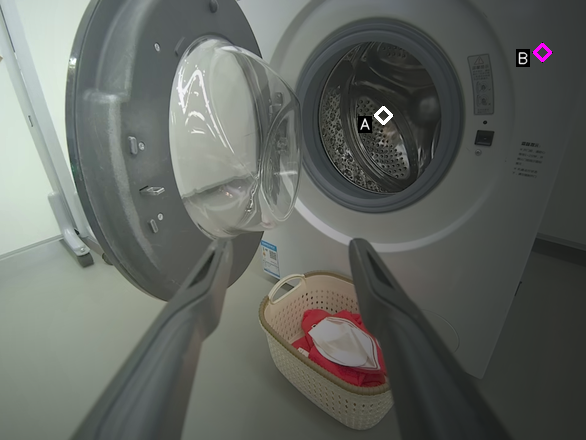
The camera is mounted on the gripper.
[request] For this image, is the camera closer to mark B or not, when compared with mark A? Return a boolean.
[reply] true
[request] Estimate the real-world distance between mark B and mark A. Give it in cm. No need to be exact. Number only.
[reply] 49
